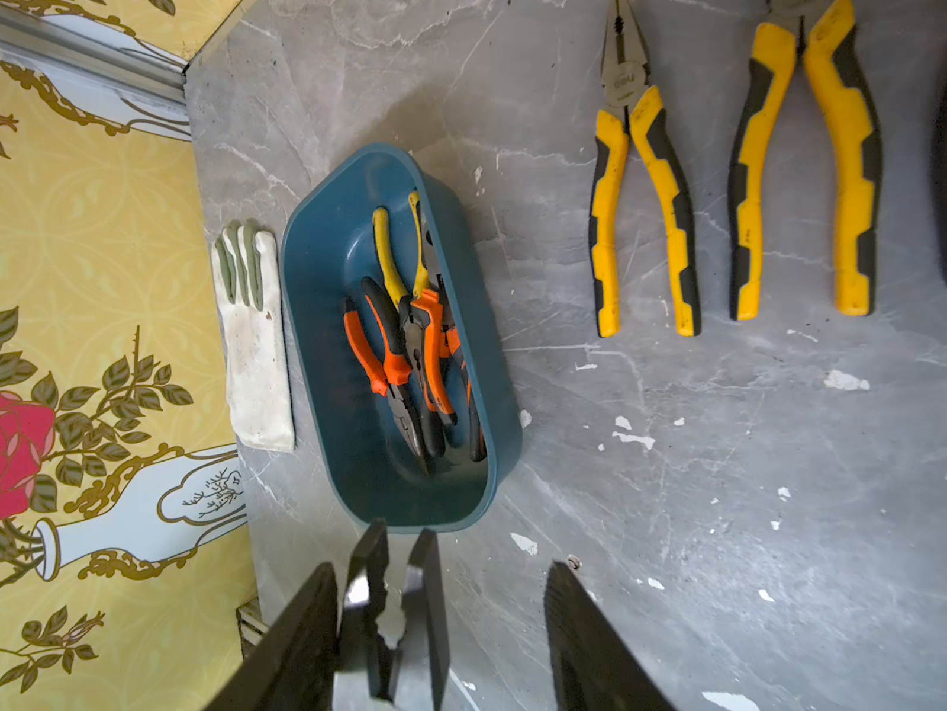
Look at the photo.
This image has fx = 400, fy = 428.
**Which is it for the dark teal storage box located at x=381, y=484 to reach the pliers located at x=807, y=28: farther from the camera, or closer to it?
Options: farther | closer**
closer

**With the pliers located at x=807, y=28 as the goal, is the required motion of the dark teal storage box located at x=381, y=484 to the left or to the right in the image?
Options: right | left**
right

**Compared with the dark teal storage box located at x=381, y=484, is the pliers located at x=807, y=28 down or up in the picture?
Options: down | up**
up

